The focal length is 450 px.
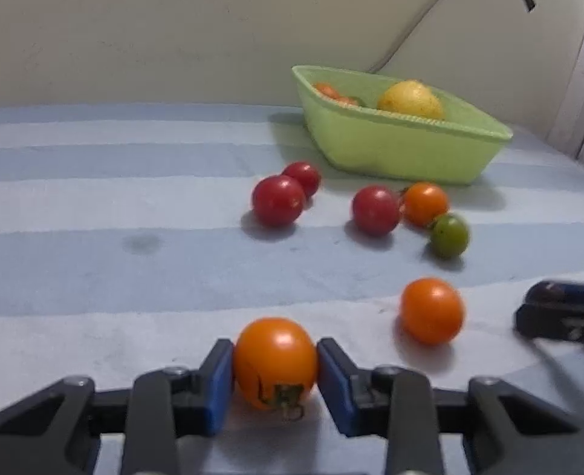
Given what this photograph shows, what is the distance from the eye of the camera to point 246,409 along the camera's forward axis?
0.532ft

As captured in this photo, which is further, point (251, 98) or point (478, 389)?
point (251, 98)

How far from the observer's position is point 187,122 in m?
0.395

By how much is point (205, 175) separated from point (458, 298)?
18.9 centimetres

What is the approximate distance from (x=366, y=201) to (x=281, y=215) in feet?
0.174

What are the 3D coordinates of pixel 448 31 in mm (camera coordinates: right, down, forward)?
(205, -268, 520)

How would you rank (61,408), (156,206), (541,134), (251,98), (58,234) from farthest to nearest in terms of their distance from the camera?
1. (541,134)
2. (251,98)
3. (156,206)
4. (58,234)
5. (61,408)

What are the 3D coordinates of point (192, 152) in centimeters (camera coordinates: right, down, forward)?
(-7.6, -6.6, 33.6)

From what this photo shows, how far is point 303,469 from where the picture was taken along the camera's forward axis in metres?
0.145

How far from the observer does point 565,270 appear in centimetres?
29.1

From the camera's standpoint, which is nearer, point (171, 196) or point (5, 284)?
point (5, 284)

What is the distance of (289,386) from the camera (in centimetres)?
14.1

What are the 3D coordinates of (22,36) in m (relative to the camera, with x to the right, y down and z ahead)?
(-0.262, -0.199, 0.351)

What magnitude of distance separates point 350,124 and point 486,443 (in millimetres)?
275

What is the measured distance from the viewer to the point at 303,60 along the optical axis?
48.4 centimetres

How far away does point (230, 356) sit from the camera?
14.2 cm

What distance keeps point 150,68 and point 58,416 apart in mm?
422

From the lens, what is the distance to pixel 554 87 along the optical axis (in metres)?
0.644

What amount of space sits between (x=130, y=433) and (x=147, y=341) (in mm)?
110

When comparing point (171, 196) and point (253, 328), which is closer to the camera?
point (253, 328)

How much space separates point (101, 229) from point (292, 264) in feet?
0.353

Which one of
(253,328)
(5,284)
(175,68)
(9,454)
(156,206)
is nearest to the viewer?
(9,454)

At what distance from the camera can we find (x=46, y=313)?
178 mm
